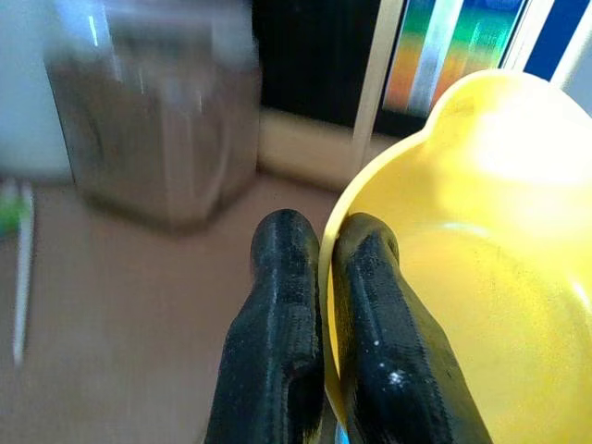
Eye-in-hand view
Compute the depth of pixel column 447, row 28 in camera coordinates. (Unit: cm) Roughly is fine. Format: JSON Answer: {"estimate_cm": 24}
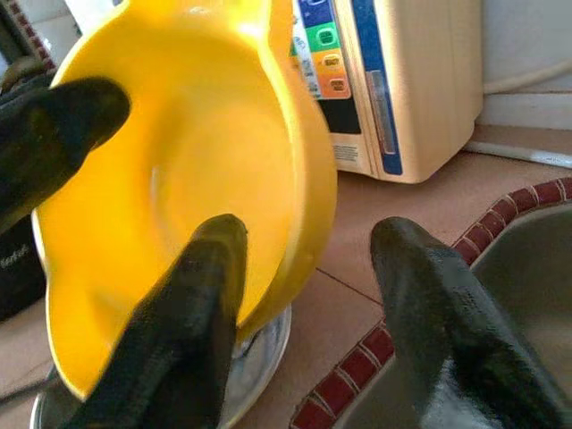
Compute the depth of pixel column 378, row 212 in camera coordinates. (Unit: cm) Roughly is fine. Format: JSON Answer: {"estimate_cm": 32}
